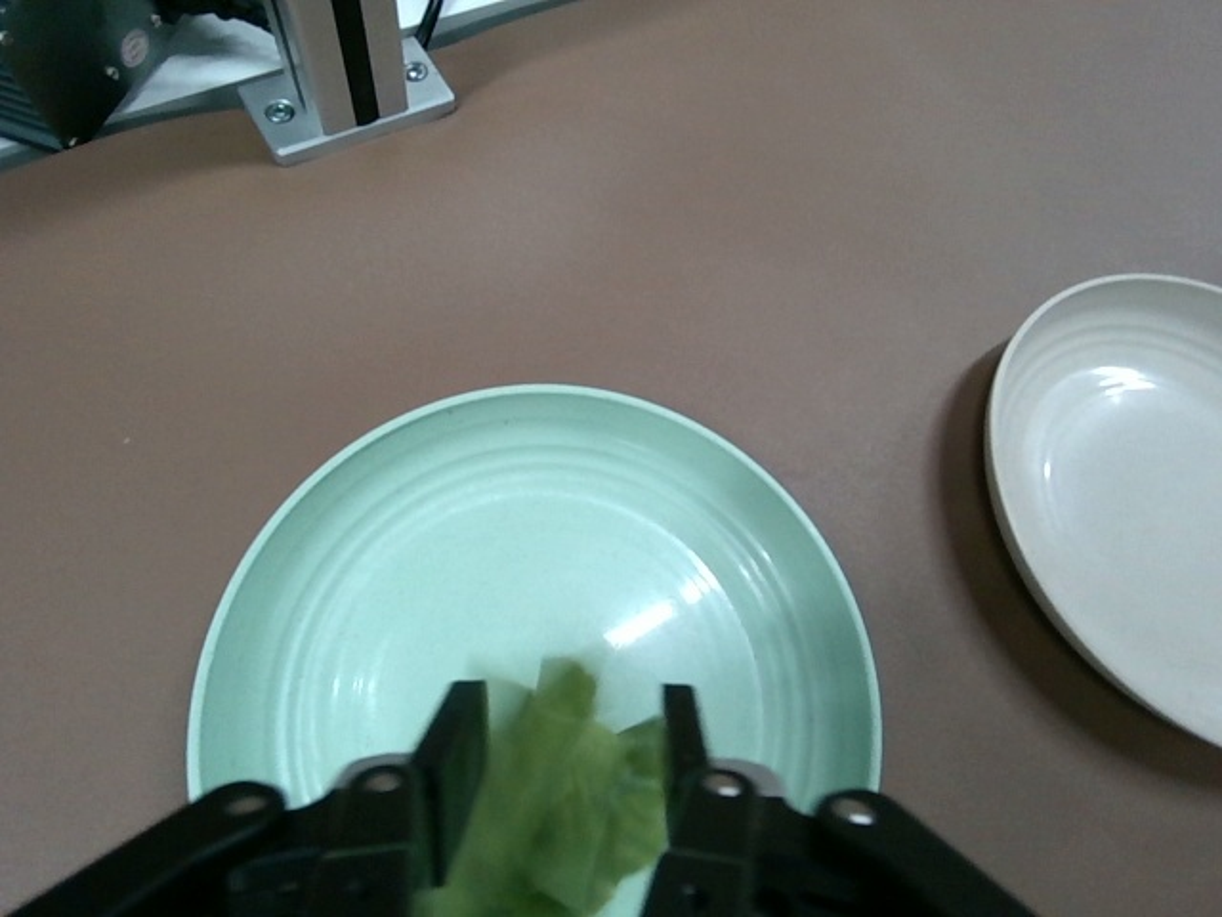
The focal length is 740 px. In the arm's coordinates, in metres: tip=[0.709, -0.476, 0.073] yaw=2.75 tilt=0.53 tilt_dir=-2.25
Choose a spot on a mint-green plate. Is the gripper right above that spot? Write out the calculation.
Mint-green plate: pixel (503, 530)
Going straight down, the gripper lands at: (566, 749)
Gap right in the picture ≈ -0.018 m
Gap up in the picture ≈ 0.069 m
Picture right, in the arm's axes = (cos(yaw), sin(yaw)) = (cos(2.75), sin(2.75)) = (-0.924, 0.382)
Picture up, in the arm's axes = (-sin(yaw), cos(yaw)) = (-0.382, -0.924)
Move = gap right * picture right + gap up * picture up = -0.018 * (-0.924, 0.382) + 0.069 * (-0.382, -0.924) = (-0.010, -0.071) m
Goal = tip + move = (0.709, -0.476) + (-0.010, -0.071) = (0.699, -0.547) m
Length of the move = sqrt((-0.010)^2 + (-0.071)^2) = 0.072 m
Lined up (within 0.02 m)? 0.072 >= 0.02, so no
